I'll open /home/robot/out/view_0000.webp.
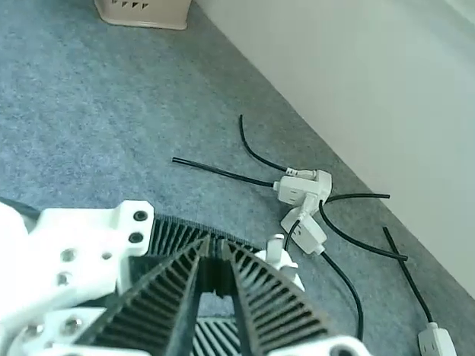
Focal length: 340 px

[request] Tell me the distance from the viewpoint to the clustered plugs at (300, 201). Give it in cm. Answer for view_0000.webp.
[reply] Roughly 39.4 centimeters.
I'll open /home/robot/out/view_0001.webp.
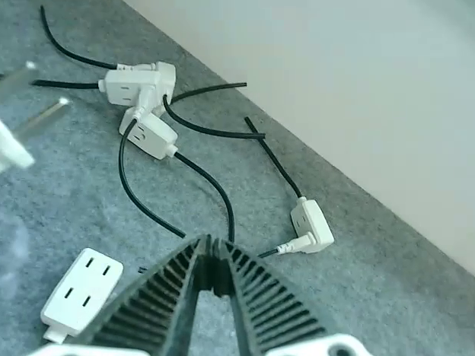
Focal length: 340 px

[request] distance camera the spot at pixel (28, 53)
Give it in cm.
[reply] Roughly 33.3 centimeters.
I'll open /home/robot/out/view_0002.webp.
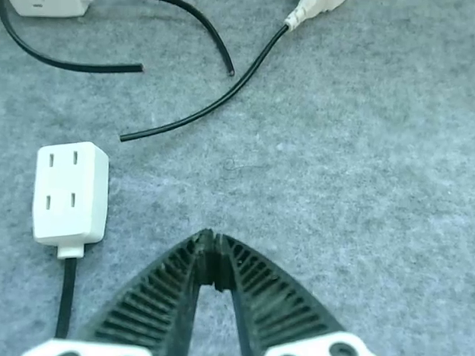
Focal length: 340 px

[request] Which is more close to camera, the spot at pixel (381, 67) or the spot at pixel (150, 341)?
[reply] The spot at pixel (150, 341).
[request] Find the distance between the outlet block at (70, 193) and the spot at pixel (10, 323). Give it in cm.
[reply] Roughly 6.6 centimeters.
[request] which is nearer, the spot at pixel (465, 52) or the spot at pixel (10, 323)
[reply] The spot at pixel (10, 323).
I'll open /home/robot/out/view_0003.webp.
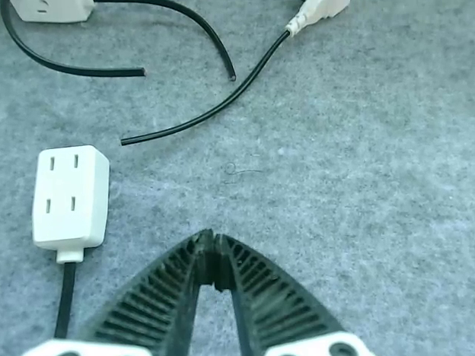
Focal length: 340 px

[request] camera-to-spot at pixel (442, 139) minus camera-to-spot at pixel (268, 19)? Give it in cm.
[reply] Roughly -4.7 centimeters.
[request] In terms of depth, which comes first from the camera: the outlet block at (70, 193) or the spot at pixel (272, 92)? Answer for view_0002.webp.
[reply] The outlet block at (70, 193).
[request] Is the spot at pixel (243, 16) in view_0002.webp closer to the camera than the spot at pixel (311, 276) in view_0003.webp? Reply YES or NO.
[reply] NO.
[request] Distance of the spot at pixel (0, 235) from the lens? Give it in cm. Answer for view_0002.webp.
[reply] Roughly 17.8 centimeters.
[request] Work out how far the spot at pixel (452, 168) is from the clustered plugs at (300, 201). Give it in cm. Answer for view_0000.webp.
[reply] Roughly 19.8 centimeters.
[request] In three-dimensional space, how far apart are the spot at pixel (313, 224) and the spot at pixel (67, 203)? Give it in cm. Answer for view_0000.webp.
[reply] Roughly 25.1 centimeters.
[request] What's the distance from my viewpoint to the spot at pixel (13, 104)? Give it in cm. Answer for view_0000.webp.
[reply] Roughly 37.4 centimeters.
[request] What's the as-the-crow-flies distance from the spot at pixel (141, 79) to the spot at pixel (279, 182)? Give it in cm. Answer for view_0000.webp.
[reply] Roughly 24.1 centimeters.
